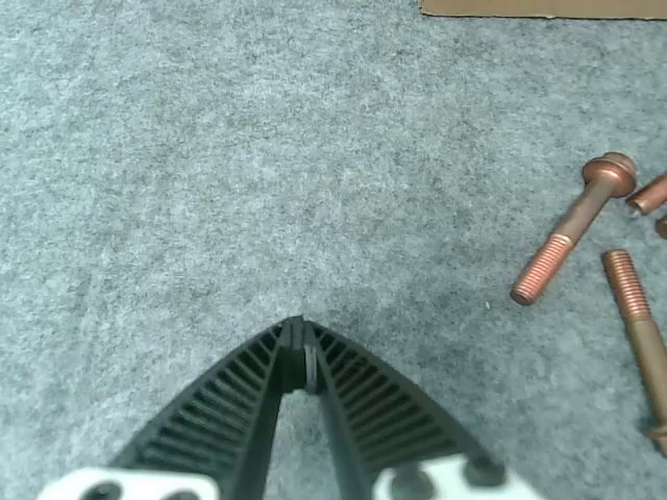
Input: I need to know which of the point at (411, 263) and the point at (508, 31) is farther from the camera. Tell me briefly.
Output: Looks like the point at (508, 31).
Input: How far does the camera sit from the point at (214, 396)? Tell me briefly.
Output: The depth is 9.5 cm.
Input: The point at (651, 51) nearer to the lens than the point at (33, 118)?
Output: no
Input: Find the distance between the point at (651, 51) and the point at (425, 127). Tell me briefly.
Output: About 13.0 cm apart.
Input: What's the spatial distance between the point at (546, 128) and the point at (33, 118)? Tell me briefly.
Output: ~22.7 cm
Input: What depth does the camera see the point at (425, 127) at? Tell me briefly.
Output: The camera is 21.2 cm from the point at (425, 127).
Input: distance from the point at (508, 31) to the point at (214, 396)? Tell me briefly.
Output: About 22.9 cm, straight-line.
